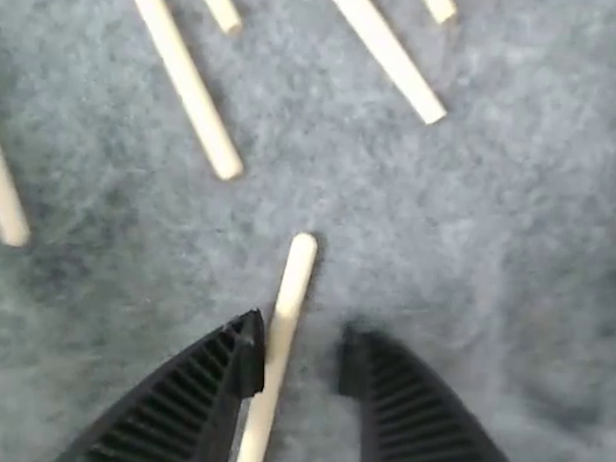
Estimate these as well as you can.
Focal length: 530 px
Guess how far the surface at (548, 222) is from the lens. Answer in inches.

4.7

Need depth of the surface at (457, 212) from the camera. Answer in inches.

4.8

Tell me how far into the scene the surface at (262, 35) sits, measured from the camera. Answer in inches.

4.9

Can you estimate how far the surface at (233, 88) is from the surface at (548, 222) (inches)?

3.1

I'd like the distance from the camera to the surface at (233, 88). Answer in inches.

4.9

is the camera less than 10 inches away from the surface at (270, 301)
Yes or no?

Yes

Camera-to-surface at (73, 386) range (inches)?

5.2

